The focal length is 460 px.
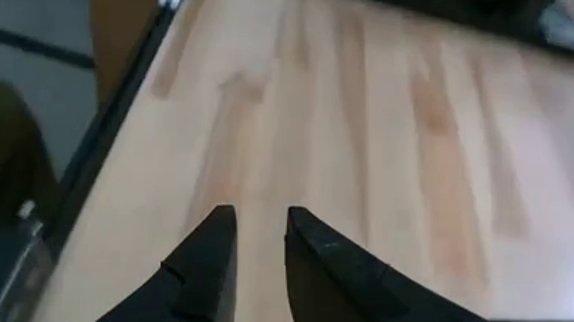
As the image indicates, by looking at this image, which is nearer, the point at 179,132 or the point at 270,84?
the point at 179,132

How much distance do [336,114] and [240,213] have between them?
0.455 feet

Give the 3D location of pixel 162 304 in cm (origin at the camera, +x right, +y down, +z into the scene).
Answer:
(-1.7, 2.0, 6.2)

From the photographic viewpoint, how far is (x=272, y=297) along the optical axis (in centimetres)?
27.5

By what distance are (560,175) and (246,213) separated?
0.958 ft

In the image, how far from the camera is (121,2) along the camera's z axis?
69.6 centimetres

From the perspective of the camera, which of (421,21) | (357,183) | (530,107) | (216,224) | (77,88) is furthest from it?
(77,88)

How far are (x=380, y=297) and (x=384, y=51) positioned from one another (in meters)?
0.441

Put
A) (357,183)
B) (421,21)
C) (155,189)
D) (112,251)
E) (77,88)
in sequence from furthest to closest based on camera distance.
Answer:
1. (77,88)
2. (421,21)
3. (357,183)
4. (155,189)
5. (112,251)

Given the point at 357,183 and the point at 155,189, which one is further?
the point at 357,183

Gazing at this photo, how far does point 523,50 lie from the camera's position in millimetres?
566

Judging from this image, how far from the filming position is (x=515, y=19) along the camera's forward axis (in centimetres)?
55.2

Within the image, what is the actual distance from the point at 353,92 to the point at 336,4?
14.3 cm

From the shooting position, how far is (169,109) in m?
0.344

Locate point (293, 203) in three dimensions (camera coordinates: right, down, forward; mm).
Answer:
(3, 29, 324)

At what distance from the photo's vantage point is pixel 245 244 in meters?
0.292

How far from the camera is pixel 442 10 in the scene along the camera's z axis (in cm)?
54.1

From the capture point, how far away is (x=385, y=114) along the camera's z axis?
0.418m

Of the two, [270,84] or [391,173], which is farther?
[270,84]

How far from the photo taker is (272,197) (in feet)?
1.056

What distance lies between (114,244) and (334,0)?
0.376m

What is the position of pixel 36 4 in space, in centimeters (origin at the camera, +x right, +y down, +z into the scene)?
(-87.6, -54.8, 150.2)

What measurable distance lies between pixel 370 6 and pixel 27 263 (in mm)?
453
